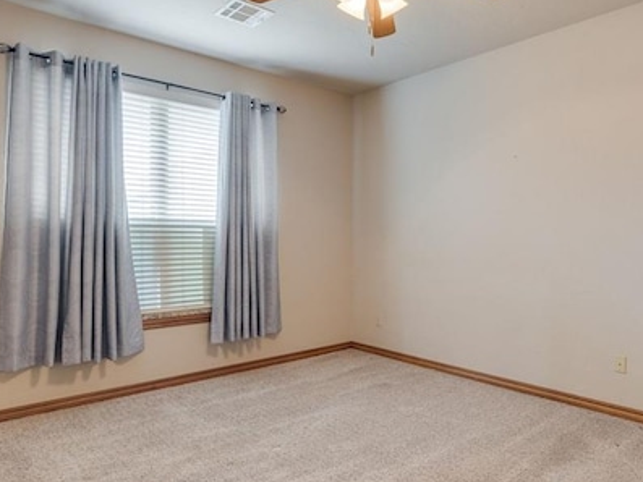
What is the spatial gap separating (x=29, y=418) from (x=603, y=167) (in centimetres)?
397

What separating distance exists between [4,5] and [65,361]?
2254mm

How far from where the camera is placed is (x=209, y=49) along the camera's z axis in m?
3.94

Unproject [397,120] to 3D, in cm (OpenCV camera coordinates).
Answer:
(73, -115, 453)

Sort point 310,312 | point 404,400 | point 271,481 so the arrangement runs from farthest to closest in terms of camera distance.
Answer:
1. point 310,312
2. point 404,400
3. point 271,481

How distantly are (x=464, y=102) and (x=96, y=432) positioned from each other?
3.43 m

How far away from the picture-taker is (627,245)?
2861 millimetres

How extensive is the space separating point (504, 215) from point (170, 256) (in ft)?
8.54

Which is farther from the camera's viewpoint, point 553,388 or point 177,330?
point 177,330

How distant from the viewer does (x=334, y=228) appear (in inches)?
194

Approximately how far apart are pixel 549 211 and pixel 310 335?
99.1 inches

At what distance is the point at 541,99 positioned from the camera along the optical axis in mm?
3322

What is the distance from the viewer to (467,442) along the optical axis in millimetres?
2639

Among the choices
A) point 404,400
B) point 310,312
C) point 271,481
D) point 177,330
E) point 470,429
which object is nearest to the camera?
point 271,481

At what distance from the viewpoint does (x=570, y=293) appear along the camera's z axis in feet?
10.4

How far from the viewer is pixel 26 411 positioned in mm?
3367

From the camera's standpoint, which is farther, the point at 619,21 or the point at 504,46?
the point at 504,46

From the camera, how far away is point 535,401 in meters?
3.22

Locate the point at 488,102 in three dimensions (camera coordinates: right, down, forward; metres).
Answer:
(1.33, -1.10, 3.69)

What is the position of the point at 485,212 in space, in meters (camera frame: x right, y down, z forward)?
(1.31, -0.23, 3.73)

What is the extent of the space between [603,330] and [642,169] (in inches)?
42.2

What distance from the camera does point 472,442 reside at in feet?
8.65
